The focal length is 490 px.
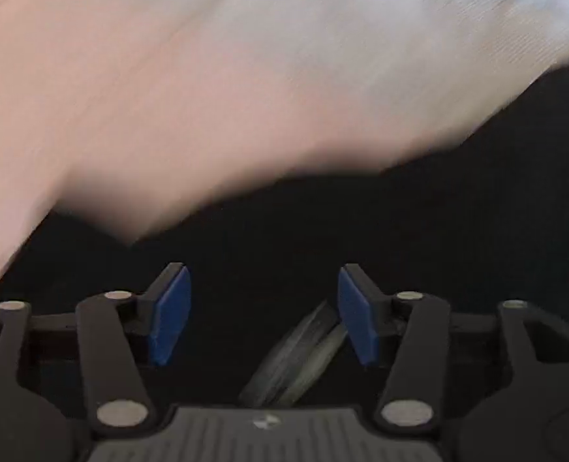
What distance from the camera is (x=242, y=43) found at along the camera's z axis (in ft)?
1.326

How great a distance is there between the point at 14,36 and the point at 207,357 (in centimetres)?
40.2

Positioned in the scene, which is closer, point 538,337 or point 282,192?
point 538,337

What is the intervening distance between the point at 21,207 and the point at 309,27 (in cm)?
29.3

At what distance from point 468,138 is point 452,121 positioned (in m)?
0.021

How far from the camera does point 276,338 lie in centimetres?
28.4

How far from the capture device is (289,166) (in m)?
0.347

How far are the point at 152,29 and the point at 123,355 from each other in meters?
0.410

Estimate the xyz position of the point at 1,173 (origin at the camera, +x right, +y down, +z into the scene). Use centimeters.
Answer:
(-23.9, -4.3, 35.9)

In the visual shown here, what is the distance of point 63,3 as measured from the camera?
1.472 feet

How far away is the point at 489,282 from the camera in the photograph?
28.6 cm

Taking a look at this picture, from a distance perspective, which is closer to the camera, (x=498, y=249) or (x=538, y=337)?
(x=538, y=337)

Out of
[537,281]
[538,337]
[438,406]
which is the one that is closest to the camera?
[438,406]

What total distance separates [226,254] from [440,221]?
0.142m

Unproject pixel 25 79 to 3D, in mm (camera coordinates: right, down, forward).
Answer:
(-251, -140, 404)

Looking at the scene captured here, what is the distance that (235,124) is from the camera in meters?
0.367

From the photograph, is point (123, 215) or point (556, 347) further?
point (123, 215)

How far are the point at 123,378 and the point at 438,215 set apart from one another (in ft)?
0.893

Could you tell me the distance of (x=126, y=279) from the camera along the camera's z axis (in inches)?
12.10

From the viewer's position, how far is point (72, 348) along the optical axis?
0.094 meters

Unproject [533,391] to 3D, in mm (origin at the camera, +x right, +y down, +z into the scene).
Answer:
(40, 27, 68)

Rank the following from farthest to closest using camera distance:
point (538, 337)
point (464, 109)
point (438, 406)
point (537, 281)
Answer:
point (464, 109)
point (537, 281)
point (538, 337)
point (438, 406)

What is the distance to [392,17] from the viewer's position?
408 millimetres
